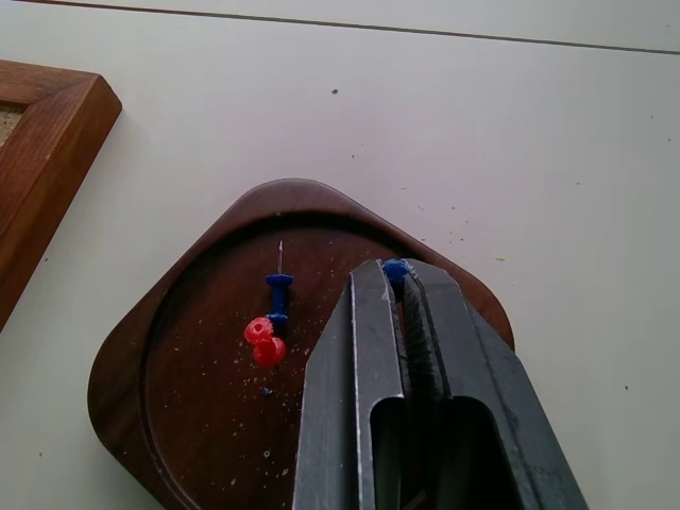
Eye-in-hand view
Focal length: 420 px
The distance from the camera to the spot at pixel [593, 490] comes out to 11.0cm.
The estimated depth of the red-brown tray at pixel [128, 351] from the camera is 11.6cm.
Seen from the camera, the red pushpin at pixel [264, 339] lies at a depth of 11.0cm.
The direct distance between the red pushpin at pixel [264, 339] and the blue pushpin at pixel [395, 270] works out to 4.2cm.
The z-distance from the camera to the blue pushpin at pixel [395, 270] is 9.0cm.
The spot at pixel [415, 225] appears at a camera distance of 14.6cm.
